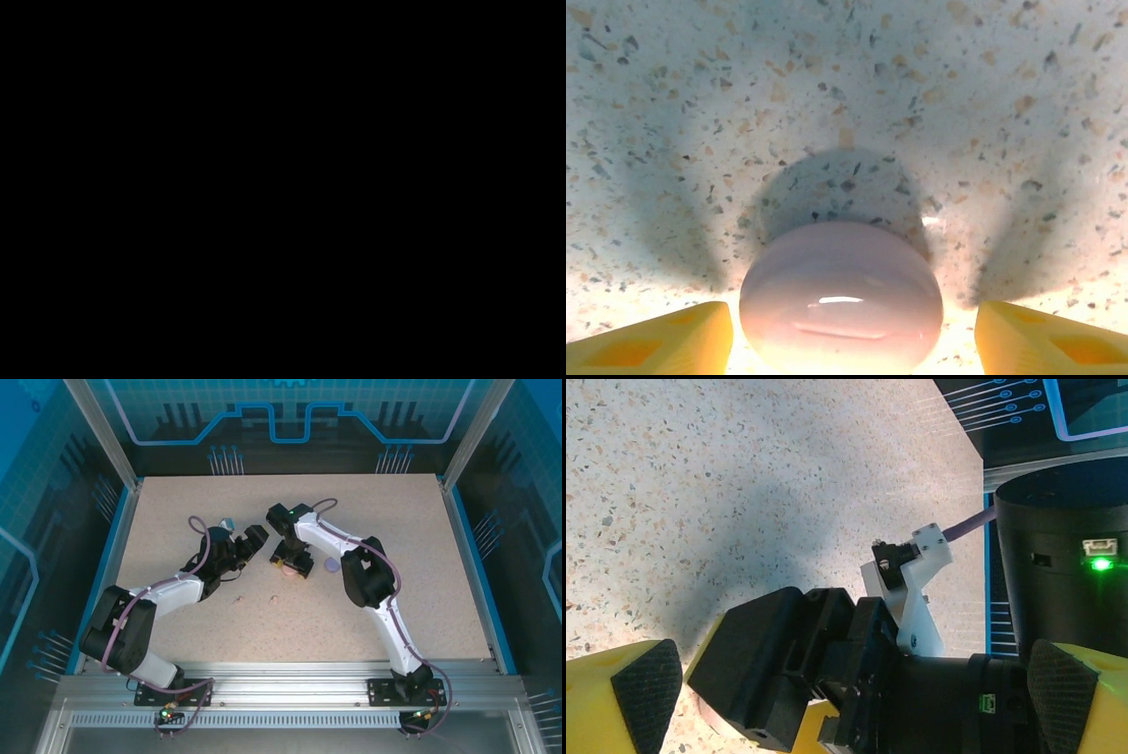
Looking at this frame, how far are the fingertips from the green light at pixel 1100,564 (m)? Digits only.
0.065
